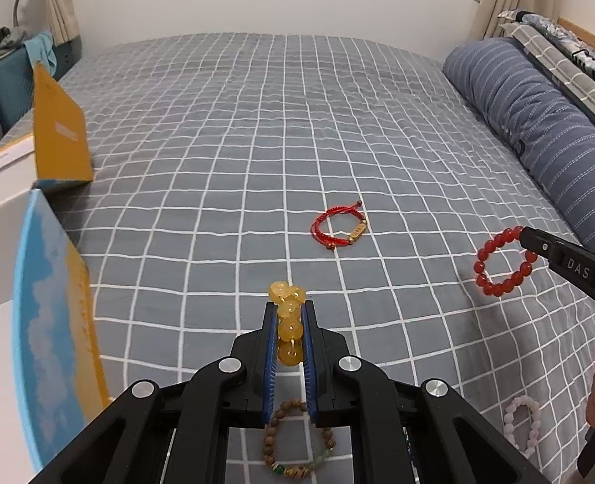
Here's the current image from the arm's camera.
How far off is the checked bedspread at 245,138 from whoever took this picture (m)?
0.435 m
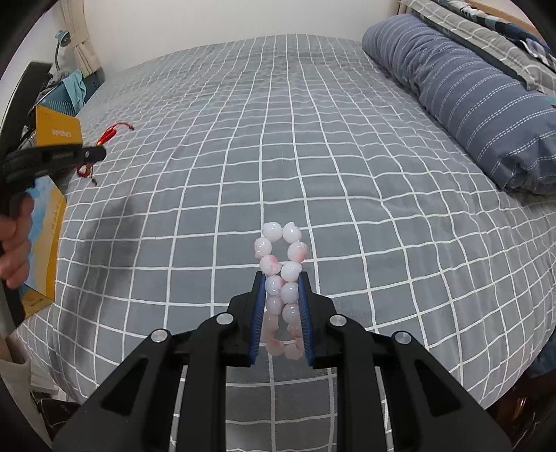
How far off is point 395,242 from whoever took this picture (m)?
0.210 m
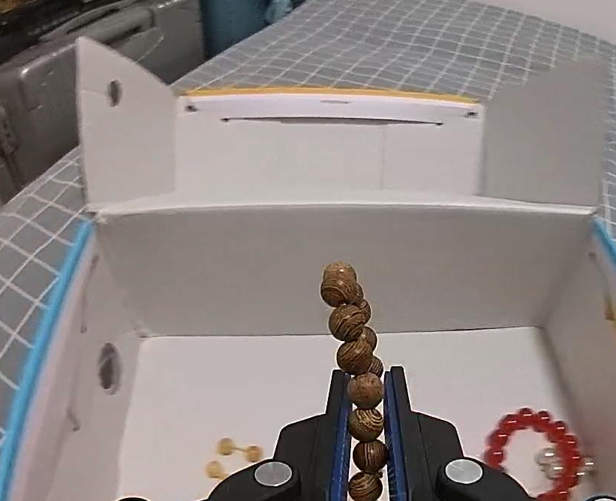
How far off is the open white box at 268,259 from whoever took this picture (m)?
0.293 m
